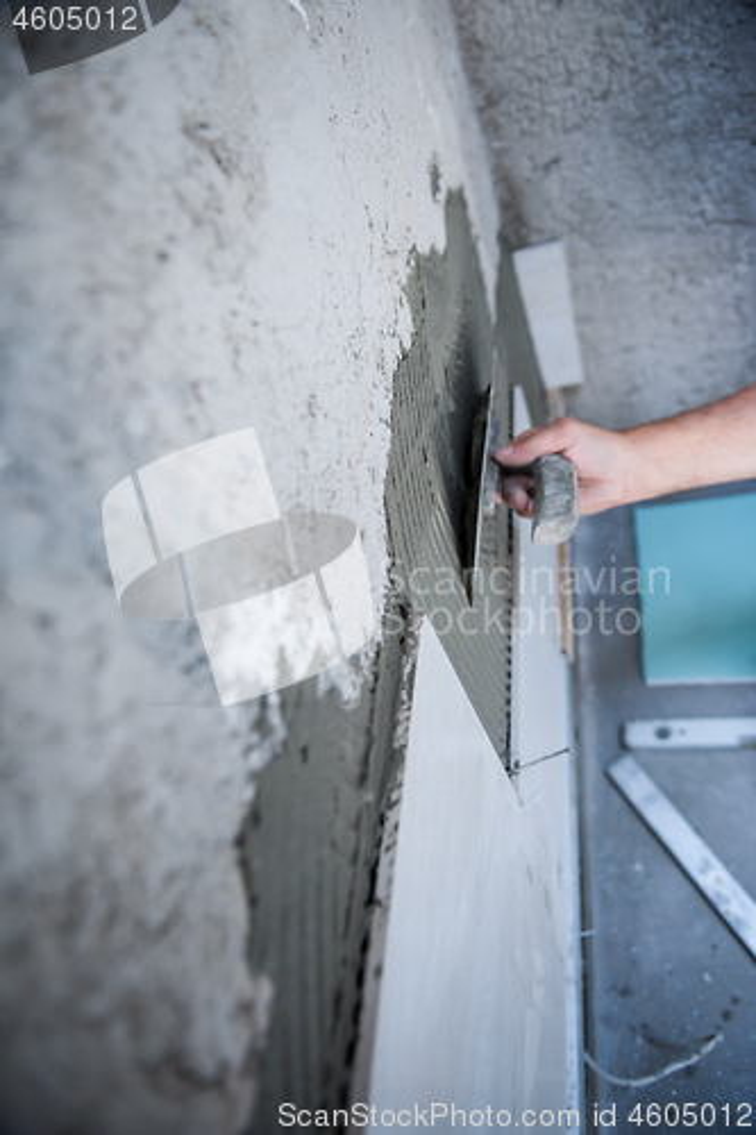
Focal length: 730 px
The 3D distance between the trowel blade at pixel (480, 486) and the trowel handle at pixel (555, 500) comes to 7.2 cm.
The 3D distance between the spot at pixel (55, 196) and the spot at pixel (166, 46) comes to 10.6 cm.
The 3D distance between the spot at pixel (42, 793) and the spot at pixel (7, 35) comes to 31.3 cm.
The image puts the trowel handle at a depth of 67.5 cm.
From the camera's viewpoint, the closer of the spot at pixel (55, 196) and the trowel blade is the spot at pixel (55, 196).
Between the spot at pixel (42, 793) and the spot at pixel (166, 46), the one closer to the camera is the spot at pixel (42, 793).
